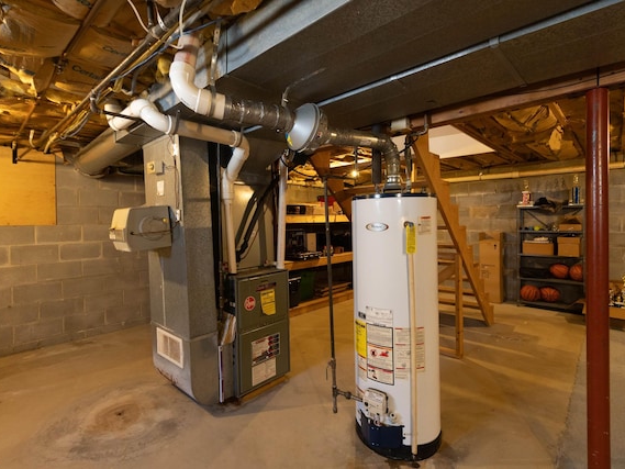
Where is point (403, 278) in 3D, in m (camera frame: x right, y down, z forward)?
(0.46, 0.23, 1.70)

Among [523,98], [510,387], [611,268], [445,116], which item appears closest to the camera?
[523,98]

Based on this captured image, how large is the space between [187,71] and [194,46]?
0.11 meters

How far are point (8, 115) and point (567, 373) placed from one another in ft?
16.5

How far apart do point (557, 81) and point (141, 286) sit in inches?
173

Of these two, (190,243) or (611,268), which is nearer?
(190,243)

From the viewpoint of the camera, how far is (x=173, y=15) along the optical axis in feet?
3.77

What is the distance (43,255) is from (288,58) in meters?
3.55

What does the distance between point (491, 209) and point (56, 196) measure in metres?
6.01

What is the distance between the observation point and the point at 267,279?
2.49 metres

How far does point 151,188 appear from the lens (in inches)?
96.8

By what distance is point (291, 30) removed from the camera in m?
1.22

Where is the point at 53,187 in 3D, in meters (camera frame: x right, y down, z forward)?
(-2.81, -0.51, 3.45)

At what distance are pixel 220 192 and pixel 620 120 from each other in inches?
143

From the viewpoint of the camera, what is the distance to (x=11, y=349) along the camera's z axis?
3.21 meters

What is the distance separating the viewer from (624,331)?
12.6 feet

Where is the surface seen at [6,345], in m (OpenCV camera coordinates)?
(-3.08, 1.11, 3.18)

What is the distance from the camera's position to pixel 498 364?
3.00 metres

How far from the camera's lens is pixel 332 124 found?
2286 mm

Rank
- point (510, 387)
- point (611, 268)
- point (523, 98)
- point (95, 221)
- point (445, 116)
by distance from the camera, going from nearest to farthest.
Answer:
point (523, 98)
point (445, 116)
point (510, 387)
point (95, 221)
point (611, 268)

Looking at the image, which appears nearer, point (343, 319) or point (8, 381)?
point (8, 381)

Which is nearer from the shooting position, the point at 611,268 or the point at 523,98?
the point at 523,98

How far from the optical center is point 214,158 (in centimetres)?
242
